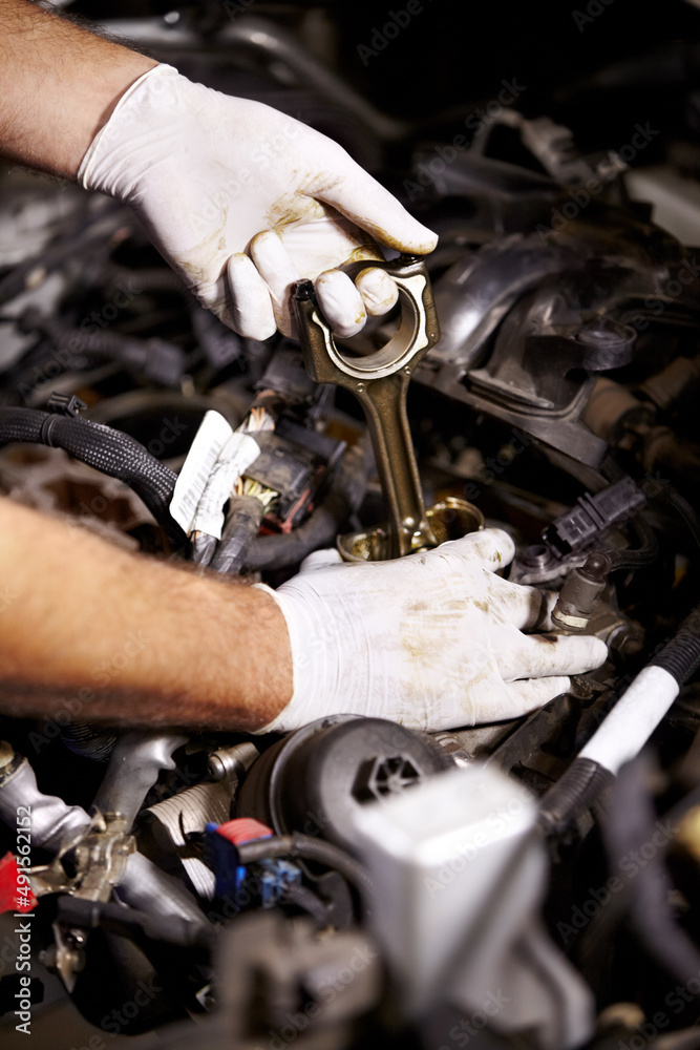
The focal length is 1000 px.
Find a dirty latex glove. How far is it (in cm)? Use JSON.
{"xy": [248, 204], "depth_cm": 58.1}
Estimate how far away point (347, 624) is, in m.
0.482
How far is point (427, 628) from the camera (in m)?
0.490
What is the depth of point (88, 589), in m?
0.402
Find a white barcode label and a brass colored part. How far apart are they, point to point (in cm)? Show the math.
White barcode label: at (210, 475), depth ≈ 54.3 cm
Brass colored part: at (381, 394), depth ≈ 54.3 cm
Difference across the image ≈ 10.2 cm
Depth difference = 54.3 - 54.3 = 0.0 cm
Total distance = √(difference across the image² + depth difference²) = √(10.2² + 0.0²) = 10.2 cm
